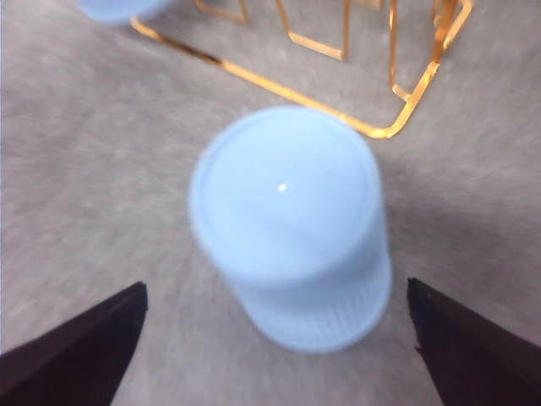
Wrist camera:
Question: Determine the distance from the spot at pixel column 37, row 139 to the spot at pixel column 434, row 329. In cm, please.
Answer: roughly 28.6 cm

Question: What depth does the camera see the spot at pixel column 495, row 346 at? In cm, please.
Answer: roughly 8.4 cm

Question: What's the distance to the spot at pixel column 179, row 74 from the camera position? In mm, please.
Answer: roughly 278 mm

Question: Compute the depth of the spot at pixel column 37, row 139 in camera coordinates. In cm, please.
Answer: roughly 27.6 cm

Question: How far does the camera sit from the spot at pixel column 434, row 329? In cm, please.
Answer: roughly 10.5 cm

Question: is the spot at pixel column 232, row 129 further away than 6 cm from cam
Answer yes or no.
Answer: yes

